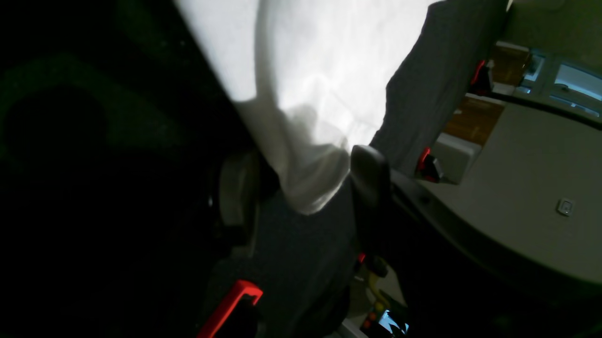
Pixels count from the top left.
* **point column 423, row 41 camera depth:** 228mm.
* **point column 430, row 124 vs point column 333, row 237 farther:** Point column 430, row 124.
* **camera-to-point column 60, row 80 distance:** 58mm.
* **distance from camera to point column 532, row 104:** 739mm.
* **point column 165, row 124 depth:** 82mm.
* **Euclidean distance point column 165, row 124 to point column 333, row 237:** 245mm.
